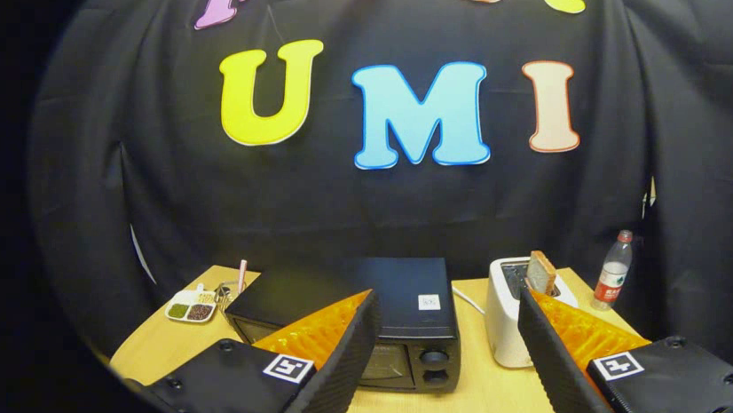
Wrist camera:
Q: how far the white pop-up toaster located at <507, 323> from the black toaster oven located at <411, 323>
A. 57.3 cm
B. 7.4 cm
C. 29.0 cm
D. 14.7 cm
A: D.
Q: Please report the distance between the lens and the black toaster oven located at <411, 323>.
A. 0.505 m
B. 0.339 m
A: B.
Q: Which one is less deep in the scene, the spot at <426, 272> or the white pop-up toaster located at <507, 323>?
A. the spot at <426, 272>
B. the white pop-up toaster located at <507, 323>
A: B.
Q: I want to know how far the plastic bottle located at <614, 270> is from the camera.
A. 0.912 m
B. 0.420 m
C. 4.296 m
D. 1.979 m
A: B.
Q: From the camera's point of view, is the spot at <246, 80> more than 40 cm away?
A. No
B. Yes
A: B.
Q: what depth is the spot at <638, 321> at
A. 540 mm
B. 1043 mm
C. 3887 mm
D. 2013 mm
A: A.
